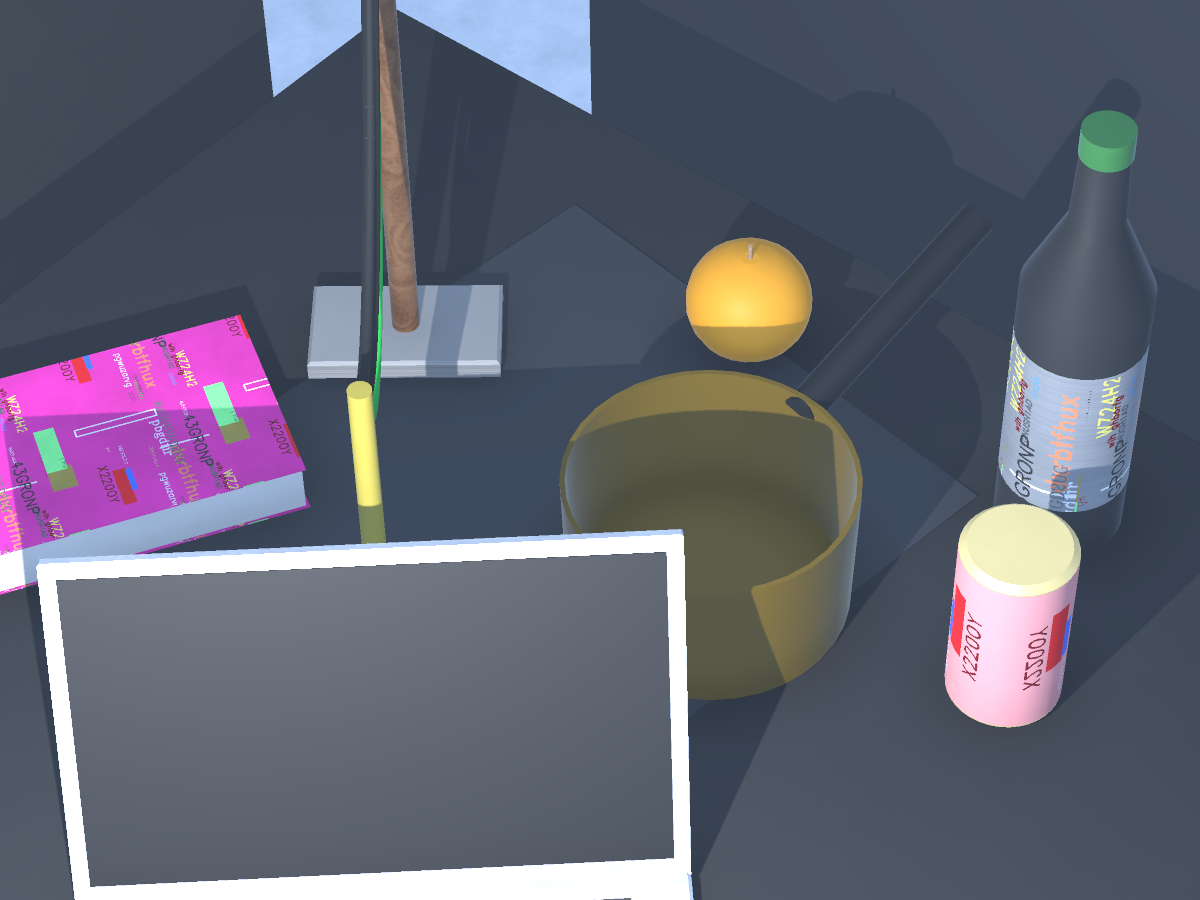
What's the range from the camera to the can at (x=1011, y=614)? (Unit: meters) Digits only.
1.76
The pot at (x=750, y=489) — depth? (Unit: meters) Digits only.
1.95
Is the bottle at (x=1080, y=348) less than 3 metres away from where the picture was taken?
Yes
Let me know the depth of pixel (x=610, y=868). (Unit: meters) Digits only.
1.75
